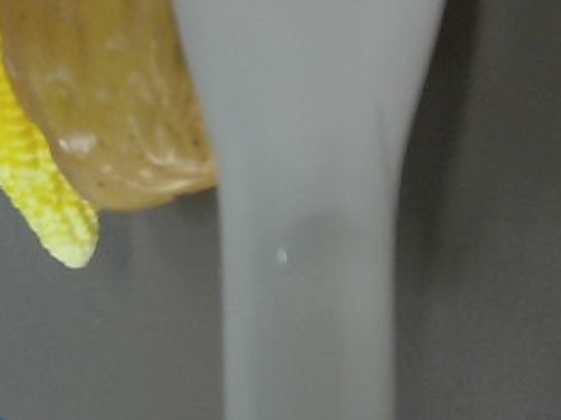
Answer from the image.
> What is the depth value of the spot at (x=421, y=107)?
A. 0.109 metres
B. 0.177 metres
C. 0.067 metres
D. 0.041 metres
B
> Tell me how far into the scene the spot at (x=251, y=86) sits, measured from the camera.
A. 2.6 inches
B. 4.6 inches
B
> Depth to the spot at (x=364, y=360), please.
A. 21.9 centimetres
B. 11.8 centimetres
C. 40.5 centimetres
B
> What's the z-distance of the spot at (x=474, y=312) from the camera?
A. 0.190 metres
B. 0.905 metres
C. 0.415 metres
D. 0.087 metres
A
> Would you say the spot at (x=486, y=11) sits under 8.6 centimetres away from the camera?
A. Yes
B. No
B
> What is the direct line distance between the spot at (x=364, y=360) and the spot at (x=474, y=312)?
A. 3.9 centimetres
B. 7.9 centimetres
B
